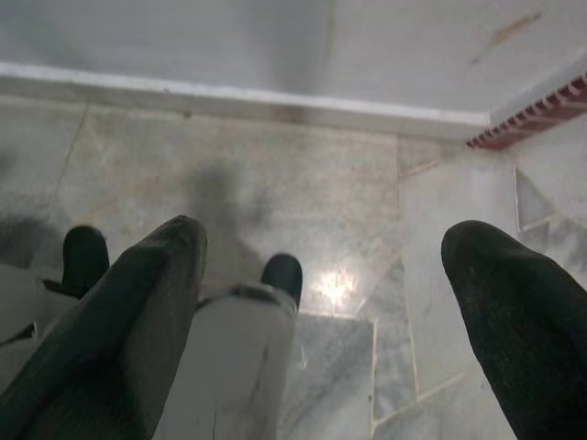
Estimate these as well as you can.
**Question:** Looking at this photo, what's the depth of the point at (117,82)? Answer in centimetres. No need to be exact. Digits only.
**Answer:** 58

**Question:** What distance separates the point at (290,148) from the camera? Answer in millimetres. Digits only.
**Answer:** 661

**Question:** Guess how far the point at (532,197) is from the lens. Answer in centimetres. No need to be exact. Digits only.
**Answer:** 66

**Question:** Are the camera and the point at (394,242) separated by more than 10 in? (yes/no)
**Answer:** yes

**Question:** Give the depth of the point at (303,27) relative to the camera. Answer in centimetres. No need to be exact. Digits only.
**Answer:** 40

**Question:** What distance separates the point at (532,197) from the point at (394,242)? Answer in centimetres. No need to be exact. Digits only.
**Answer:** 26

